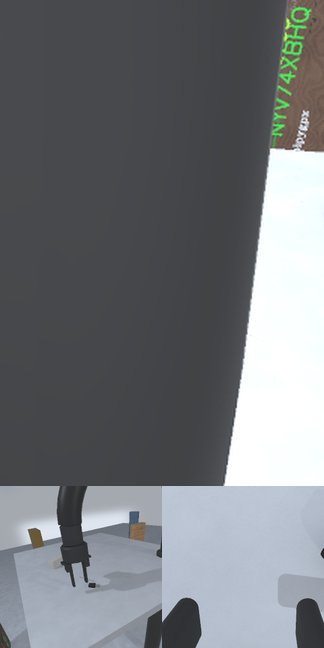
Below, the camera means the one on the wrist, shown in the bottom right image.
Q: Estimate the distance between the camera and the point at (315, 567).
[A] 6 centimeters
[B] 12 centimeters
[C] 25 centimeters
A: [B]
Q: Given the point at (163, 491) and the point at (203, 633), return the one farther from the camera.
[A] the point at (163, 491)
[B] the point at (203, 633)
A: [B]
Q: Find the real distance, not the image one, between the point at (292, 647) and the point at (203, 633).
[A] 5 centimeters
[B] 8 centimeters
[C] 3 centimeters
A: [A]
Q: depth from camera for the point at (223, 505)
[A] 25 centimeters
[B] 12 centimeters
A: [B]
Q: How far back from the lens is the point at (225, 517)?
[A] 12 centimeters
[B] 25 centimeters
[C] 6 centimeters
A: [A]
